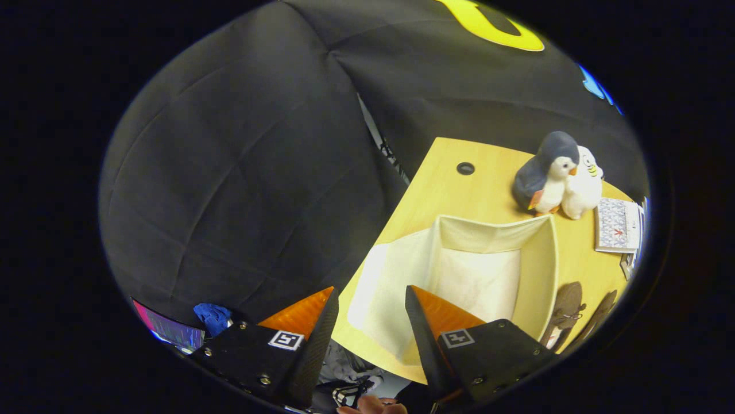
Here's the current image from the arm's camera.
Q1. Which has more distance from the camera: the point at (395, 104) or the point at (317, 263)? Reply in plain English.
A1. The point at (317, 263), it's more distant.

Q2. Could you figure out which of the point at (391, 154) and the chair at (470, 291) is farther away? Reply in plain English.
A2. I can't find the chair in this picture.

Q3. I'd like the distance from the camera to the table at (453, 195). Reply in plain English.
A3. I'd estimate 469 millimetres.

